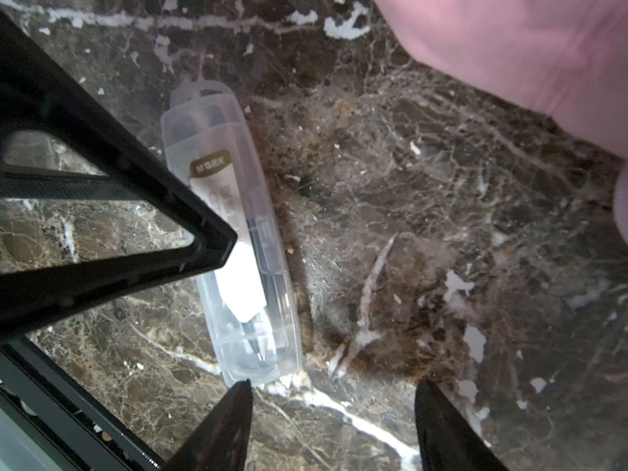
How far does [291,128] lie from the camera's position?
132 millimetres

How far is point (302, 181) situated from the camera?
0.13 metres

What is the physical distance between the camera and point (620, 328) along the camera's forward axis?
0.304ft

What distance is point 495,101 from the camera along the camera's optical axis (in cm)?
10.4

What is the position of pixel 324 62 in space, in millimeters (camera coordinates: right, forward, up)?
(5, 125, 75)

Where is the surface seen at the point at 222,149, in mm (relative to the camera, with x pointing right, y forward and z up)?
(-43, 131, 38)

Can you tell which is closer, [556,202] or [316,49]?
[556,202]

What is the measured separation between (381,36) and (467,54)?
0.04 m

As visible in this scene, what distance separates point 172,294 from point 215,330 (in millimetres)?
44

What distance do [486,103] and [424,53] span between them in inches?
1.24

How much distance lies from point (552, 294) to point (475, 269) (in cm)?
3.0

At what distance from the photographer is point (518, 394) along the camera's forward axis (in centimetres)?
10.4

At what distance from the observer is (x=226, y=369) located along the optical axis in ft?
0.44

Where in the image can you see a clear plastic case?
[239, 245]

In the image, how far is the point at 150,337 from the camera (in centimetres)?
16.5

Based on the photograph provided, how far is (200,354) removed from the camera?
154mm

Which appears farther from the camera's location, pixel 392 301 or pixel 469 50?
pixel 392 301

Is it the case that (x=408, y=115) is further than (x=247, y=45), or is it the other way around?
(x=247, y=45)
